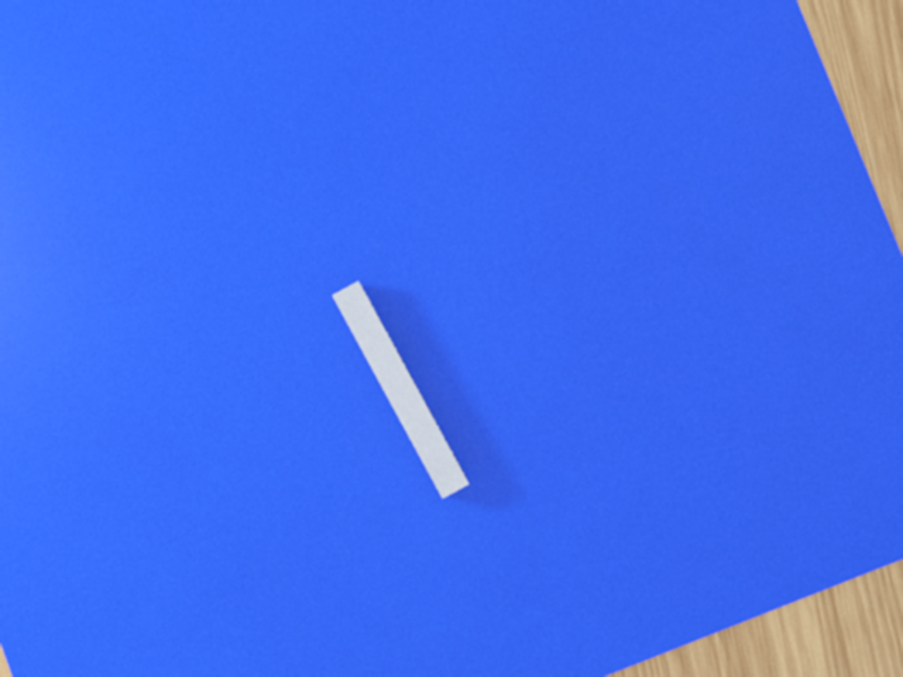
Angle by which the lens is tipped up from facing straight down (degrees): 3°
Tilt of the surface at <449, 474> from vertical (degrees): 90°
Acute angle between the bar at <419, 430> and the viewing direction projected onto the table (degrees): 27°
